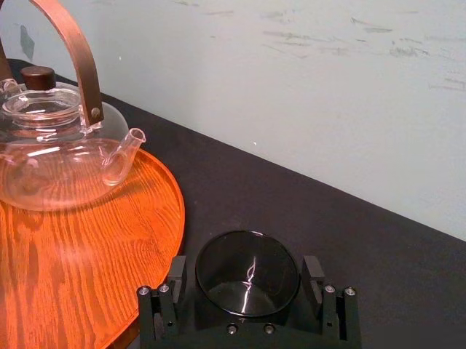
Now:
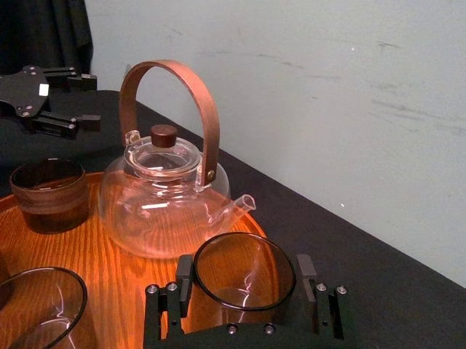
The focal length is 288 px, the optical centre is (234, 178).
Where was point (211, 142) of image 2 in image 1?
[85, 74]
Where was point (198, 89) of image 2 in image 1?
[57, 13]
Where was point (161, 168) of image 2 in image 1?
[42, 111]
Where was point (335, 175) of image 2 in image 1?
[243, 114]
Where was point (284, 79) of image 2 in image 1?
[182, 20]
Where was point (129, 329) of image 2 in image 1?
[21, 279]
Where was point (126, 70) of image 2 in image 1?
[18, 31]
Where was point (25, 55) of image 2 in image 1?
out of view
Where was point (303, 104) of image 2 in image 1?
[204, 45]
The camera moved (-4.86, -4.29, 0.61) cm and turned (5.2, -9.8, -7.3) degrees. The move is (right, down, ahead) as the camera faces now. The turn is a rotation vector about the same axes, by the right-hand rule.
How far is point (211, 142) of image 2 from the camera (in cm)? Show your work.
Same point in image 1: (85, 74)
Lens distortion: small
Corrected for the turn = (85, 74) rotated by (-5.2, 9.8, 7.3) degrees = (157, 95)
Shift in x = 157 − 211 = -54 px
Pixels from centre = 157 − 234 = -77 px
Depth = (focal length × move right − pixels from centre × move ahead) ÷ shift = (288 × (-4.86) − (-77) × 0.61) ÷ (-54) = (-1399.68 − (-46.97)) ÷ (-54) = -1352.71 ÷ (-54) = 25.1 cm
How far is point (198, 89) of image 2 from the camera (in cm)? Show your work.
Same point in image 1: (57, 13)
Lens distortion: small
Corrected for the turn = (57, 13) rotated by (-5.2, 9.8, 7.3) degrees = (143, 41)
Shift in x = 143 − 198 = -55 px
Pixels from centre = 143 − 234 = -91 px
Depth = (focal length × move right − pixels from centre × move ahead) ÷ shift = (288 × (-4.86) − (-91) × 0.61) ÷ (-55) = (-1399.68 − (-55.51)) ÷ (-55) = -1344.17 ÷ (-55) = 24.4 cm
